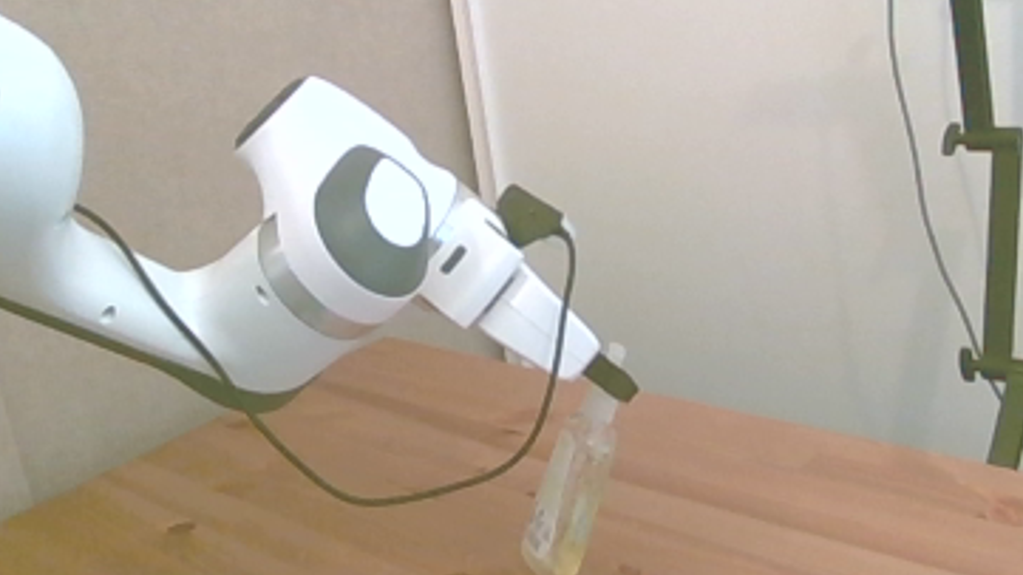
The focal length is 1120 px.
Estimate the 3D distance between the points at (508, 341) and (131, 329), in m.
0.229
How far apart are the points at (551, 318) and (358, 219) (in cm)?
15.4
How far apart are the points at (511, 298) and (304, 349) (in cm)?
13.6
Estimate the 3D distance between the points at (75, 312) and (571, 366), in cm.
30.4
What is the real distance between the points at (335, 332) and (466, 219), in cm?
13.1
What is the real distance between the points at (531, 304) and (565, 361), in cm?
4.5
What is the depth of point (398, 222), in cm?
66.0
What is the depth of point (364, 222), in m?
0.642
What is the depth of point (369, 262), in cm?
64.0
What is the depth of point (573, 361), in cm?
73.7
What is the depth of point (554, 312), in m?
0.727
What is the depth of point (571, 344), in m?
0.734
